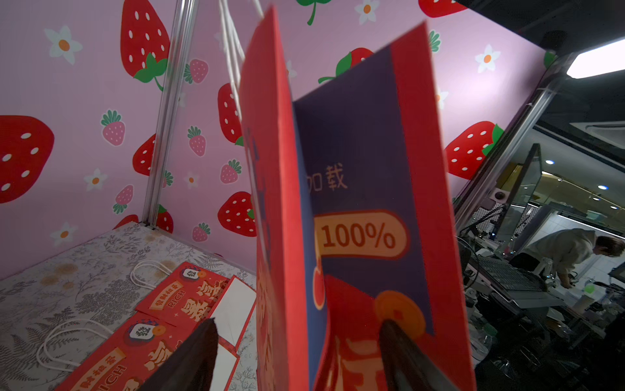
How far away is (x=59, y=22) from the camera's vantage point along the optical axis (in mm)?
406

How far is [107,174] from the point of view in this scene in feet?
2.010

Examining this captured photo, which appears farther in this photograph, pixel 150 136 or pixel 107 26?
pixel 150 136

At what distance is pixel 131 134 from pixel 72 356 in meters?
0.517

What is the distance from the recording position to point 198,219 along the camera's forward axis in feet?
2.678

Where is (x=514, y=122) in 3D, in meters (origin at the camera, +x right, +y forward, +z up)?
(0.561, 0.583, 0.203)

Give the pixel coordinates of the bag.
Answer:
(355,152)

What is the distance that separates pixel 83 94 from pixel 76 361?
0.512m

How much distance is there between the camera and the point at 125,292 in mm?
546

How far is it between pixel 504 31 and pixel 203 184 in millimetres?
942

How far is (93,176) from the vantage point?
0.577m

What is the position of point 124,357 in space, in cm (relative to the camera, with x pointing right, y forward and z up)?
(-35.5, 42.9, -28.4)

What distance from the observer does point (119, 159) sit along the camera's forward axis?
2.073ft

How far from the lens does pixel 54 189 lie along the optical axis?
1.643 feet

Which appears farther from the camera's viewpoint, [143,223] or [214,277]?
[143,223]

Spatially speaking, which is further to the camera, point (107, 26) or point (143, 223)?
point (143, 223)

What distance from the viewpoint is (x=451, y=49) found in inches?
22.04

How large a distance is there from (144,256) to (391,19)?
932 millimetres
